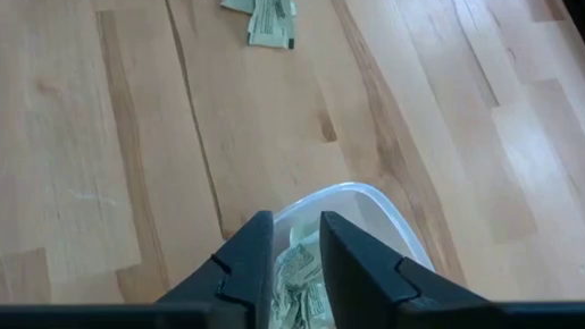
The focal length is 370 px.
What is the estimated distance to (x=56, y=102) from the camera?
0.196 meters

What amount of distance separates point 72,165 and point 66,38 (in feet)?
0.257

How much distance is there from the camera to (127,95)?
8.25 inches

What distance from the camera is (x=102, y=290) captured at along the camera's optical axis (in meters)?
0.177

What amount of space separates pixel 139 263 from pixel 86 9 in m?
0.156

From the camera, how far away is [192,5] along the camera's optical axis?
0.240 m

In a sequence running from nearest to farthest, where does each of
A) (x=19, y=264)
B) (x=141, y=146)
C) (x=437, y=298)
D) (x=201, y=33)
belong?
(x=437, y=298) → (x=19, y=264) → (x=141, y=146) → (x=201, y=33)

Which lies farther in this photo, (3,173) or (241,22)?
(241,22)

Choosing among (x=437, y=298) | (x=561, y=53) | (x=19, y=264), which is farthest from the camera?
(x=561, y=53)

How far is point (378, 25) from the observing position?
28.3 cm

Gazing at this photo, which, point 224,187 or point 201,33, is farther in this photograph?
point 201,33

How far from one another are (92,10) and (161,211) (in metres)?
0.132

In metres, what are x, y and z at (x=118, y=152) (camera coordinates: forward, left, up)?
(0.199, 0.096, 0.007)

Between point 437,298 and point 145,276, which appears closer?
point 437,298

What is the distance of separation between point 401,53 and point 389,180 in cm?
10.2

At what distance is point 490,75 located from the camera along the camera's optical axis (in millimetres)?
303

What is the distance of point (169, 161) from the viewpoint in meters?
0.206

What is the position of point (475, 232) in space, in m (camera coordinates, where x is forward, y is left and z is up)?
(0.255, -0.122, -0.045)

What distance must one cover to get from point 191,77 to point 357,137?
11.3cm

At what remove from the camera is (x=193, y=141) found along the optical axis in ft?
0.701

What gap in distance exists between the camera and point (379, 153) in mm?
250

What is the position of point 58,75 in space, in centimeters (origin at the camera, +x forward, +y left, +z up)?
(20.1, 13.3, 5.1)

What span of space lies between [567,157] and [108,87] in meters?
0.337
